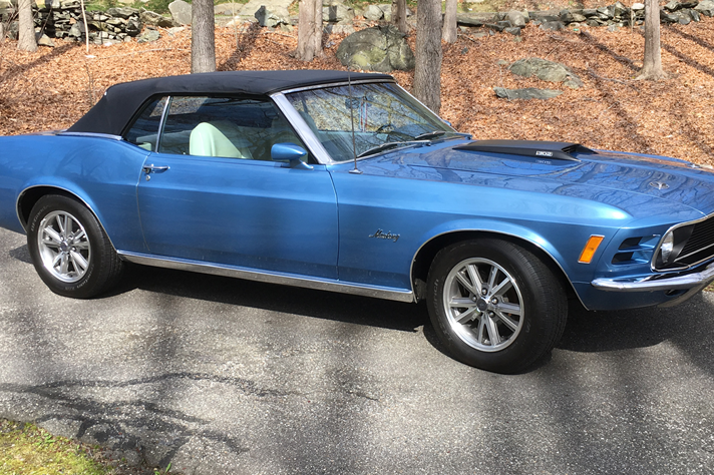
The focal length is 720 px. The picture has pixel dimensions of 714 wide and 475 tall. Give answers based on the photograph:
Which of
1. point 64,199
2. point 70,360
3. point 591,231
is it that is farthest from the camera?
point 64,199

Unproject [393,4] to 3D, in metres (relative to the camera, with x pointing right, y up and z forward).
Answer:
(1.07, 6.80, 20.63)

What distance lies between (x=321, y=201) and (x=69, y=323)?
1961 mm

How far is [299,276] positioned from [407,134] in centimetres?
126

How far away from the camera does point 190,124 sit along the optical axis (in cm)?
479

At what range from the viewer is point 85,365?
4.14 m

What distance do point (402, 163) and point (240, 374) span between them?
1.51 metres

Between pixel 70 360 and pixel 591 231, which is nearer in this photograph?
pixel 591 231

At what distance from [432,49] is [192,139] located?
5.23 m

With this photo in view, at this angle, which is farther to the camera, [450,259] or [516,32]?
[516,32]

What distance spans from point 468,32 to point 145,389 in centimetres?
1801

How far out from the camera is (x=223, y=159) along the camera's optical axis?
453cm

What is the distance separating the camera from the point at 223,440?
332 cm

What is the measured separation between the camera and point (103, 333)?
15.1ft

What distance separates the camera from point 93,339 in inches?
178

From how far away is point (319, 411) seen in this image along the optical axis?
3.57 meters

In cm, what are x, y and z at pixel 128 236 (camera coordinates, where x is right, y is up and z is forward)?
(-154, 1, 488)

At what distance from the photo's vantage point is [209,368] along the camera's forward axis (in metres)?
4.07

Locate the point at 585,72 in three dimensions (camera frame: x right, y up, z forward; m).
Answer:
(5.19, 3.76, 16.10)

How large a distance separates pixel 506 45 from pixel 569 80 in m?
3.82

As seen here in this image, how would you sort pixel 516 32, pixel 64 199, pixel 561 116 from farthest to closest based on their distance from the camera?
pixel 516 32 → pixel 561 116 → pixel 64 199

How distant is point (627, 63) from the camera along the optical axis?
16672 mm
